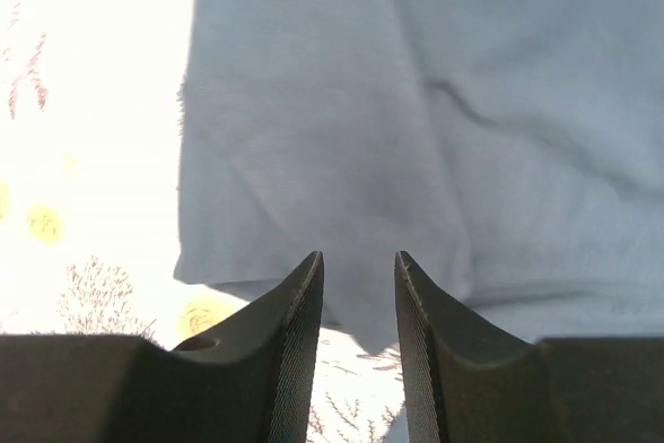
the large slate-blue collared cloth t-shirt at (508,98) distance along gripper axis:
3 inches.
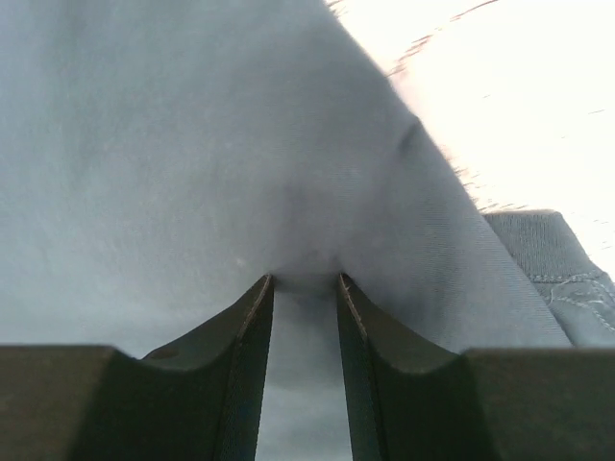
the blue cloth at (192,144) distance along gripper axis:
2 inches.
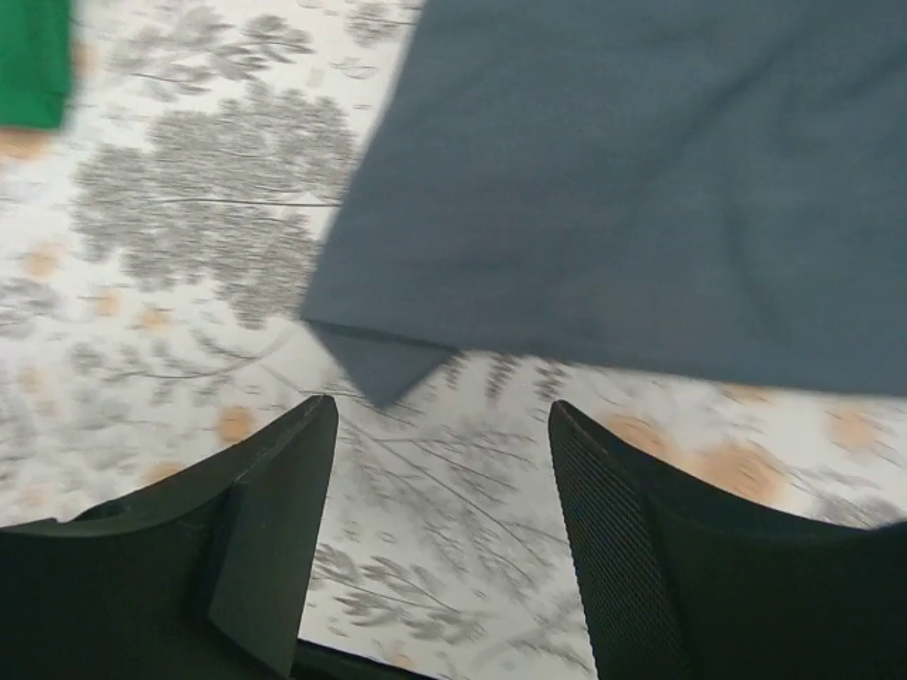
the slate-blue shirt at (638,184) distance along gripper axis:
4 inches.
